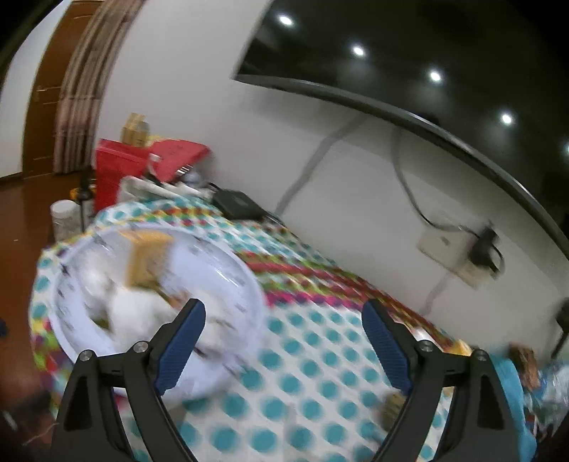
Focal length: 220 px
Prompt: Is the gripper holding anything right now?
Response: No, nothing

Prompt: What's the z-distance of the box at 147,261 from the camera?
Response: ~0.190 m

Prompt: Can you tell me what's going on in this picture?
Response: Two dark gripper fingers reach over a table with a colourful dotted covering, where a round white tub of items sits near a red box, with a large dark screen on the wall above.

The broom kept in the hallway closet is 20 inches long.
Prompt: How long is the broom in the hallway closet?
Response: 20 inches

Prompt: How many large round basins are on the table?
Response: One

